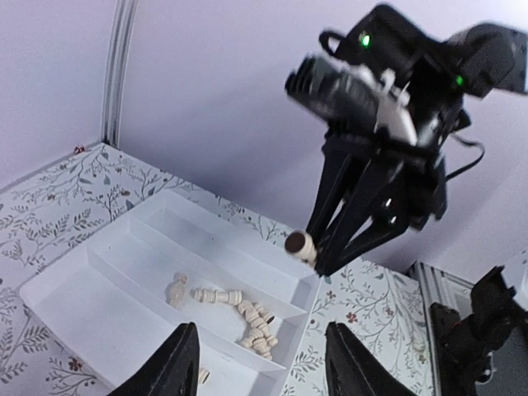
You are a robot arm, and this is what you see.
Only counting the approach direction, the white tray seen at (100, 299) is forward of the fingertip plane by five inches.
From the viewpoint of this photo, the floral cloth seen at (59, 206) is fourteen inches away.
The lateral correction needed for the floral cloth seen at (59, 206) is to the left.
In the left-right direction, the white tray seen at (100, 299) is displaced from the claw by seven inches left.
